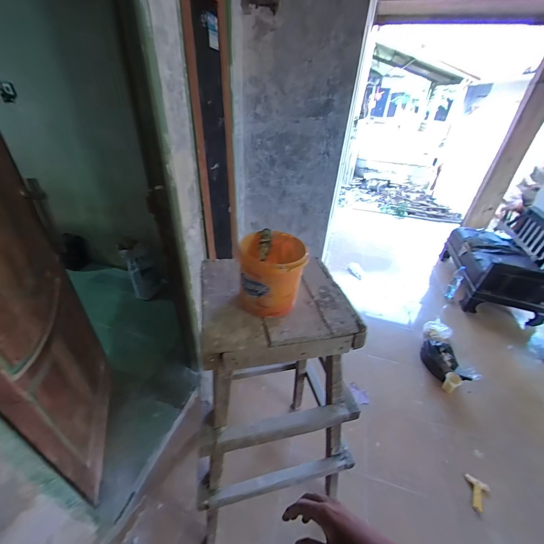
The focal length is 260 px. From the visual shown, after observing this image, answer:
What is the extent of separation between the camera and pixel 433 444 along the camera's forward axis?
148.6cm

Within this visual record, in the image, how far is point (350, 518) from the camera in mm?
365

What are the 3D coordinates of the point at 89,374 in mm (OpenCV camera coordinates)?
(-950, 533, 1359)

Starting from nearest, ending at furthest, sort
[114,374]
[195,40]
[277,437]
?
[277,437]
[195,40]
[114,374]

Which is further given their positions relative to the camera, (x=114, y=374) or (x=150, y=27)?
(x=114, y=374)

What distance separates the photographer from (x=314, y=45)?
1.23 m

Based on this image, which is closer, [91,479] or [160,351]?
[91,479]

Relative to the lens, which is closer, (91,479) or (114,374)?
(91,479)

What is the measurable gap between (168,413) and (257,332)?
1229 millimetres

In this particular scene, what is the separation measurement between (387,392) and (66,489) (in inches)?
63.81

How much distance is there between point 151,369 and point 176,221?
3.171 feet

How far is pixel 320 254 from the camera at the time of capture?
181.9cm

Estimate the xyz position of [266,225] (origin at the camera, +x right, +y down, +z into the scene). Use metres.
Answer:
(-0.041, -0.326, 1.832)

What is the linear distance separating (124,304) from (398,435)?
2.16m

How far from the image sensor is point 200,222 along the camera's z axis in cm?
131.9

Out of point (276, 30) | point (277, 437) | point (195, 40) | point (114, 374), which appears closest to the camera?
point (277, 437)

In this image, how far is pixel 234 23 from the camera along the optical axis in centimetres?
126.3

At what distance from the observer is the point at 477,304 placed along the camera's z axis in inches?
91.10

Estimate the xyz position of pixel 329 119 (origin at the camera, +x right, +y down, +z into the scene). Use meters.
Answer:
(0.307, -0.806, 1.381)

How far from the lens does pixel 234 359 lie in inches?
22.85

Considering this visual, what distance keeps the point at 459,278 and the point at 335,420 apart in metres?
2.27

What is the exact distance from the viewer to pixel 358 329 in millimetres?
635

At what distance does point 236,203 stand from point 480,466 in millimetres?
2002
